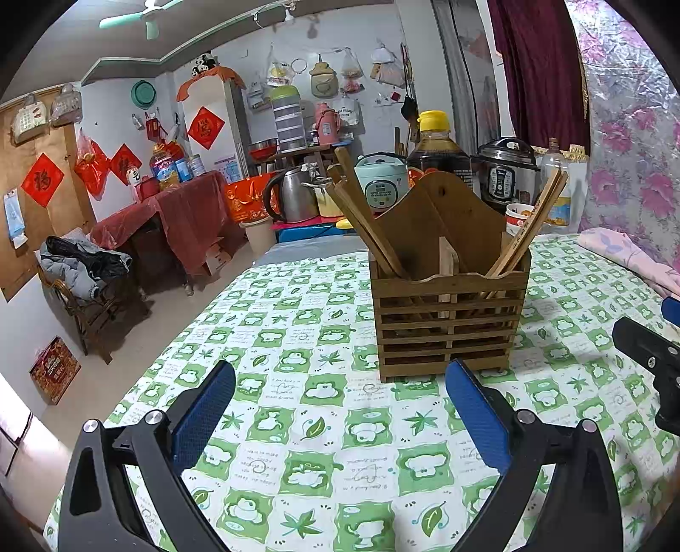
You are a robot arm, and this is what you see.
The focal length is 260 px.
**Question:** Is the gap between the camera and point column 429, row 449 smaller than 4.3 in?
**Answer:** No.

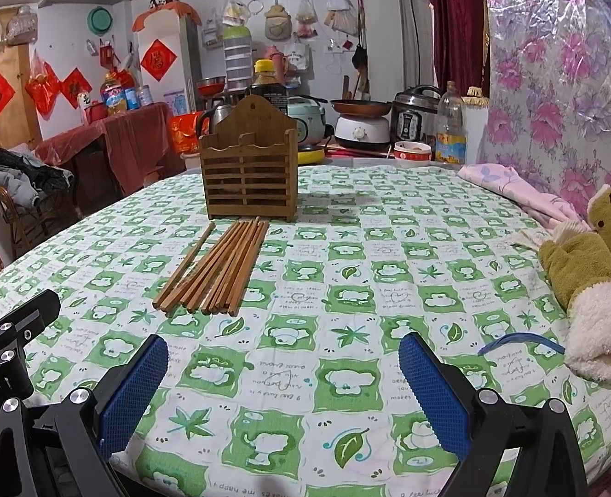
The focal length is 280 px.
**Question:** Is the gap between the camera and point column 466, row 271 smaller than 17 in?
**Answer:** Yes.

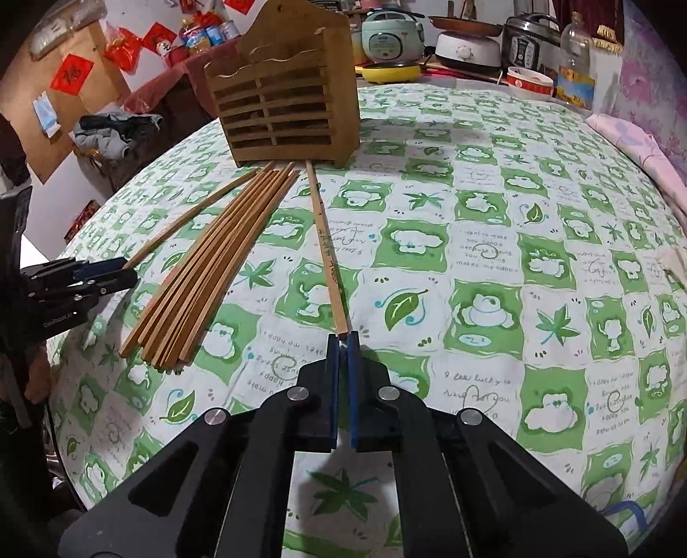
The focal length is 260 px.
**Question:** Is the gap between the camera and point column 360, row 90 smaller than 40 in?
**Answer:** Yes.

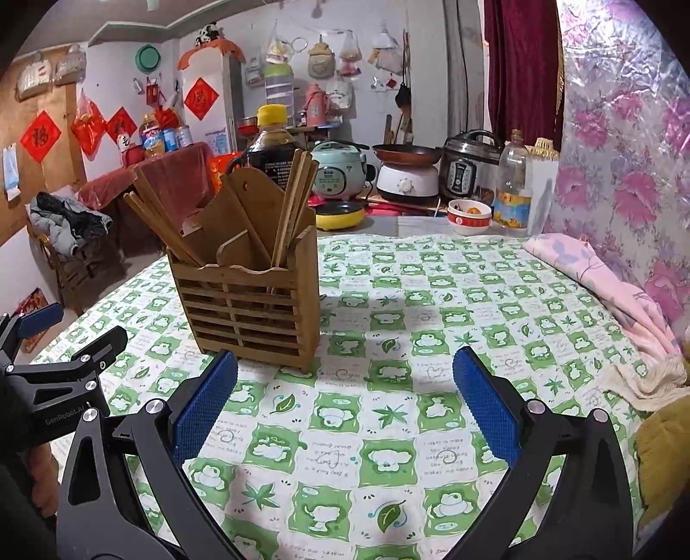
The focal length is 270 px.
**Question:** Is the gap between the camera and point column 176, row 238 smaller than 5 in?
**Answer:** No.

